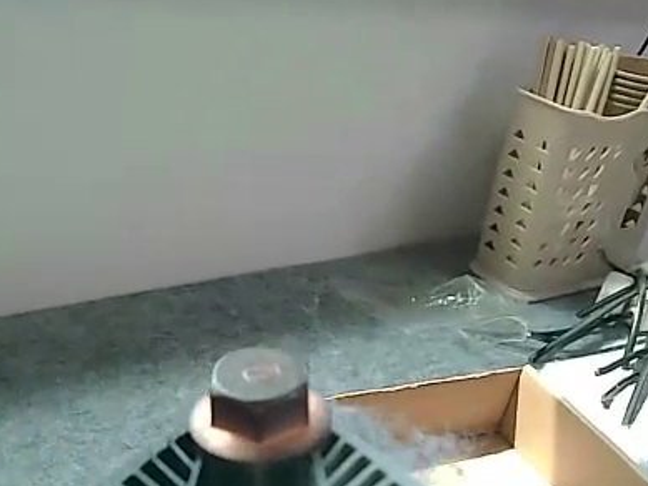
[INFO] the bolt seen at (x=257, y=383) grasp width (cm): 1.5
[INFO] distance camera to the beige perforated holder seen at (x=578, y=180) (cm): 59.7
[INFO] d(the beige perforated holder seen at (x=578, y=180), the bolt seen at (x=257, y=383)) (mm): 547
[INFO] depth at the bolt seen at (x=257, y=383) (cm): 11.8
